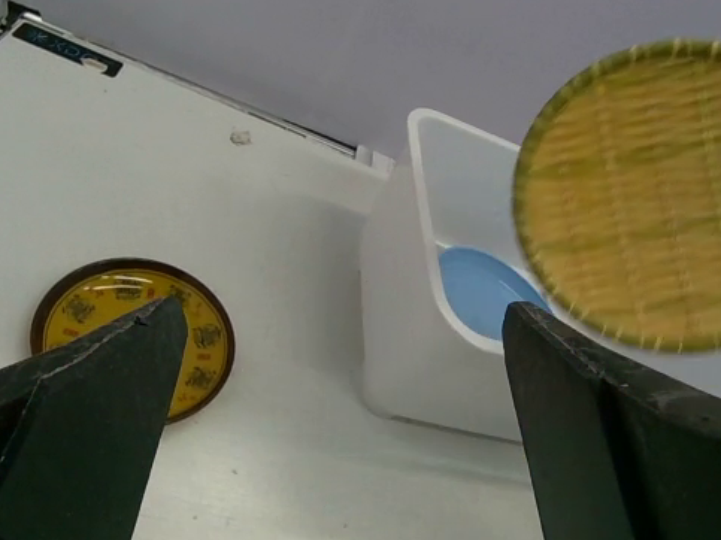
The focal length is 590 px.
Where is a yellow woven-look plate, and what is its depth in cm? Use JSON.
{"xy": [682, 167], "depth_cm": 35.0}
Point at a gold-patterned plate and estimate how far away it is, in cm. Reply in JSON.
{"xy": [99, 293], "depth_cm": 47.1}
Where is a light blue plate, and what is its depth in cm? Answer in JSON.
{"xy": [481, 285], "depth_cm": 64.1}
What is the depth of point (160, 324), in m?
0.14
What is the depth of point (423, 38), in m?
0.69
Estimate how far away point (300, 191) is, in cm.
67.2
